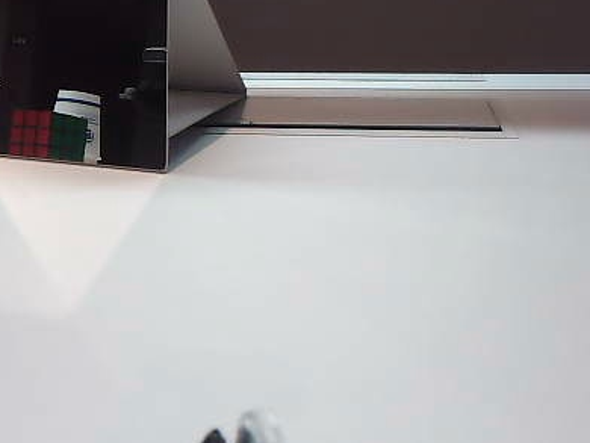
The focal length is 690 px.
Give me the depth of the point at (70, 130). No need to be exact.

61 centimeters.

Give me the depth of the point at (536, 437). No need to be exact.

33 centimeters.

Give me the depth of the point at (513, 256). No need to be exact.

46 centimeters.

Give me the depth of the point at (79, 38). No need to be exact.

59 centimeters.

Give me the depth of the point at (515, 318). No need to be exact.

40 centimeters.

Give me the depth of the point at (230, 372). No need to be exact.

37 centimeters.

